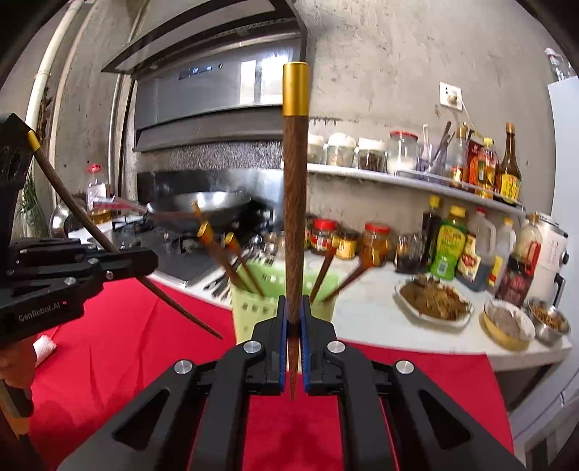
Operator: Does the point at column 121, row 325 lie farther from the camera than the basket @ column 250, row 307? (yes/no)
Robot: yes
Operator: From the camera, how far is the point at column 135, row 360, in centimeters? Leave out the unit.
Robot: 26.2
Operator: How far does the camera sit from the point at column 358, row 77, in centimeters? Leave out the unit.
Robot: 55.9
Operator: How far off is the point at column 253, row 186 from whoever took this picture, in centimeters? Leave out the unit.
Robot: 80.4
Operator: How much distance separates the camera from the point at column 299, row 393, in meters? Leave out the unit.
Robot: 0.263
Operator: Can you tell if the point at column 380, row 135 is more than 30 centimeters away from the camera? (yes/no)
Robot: yes
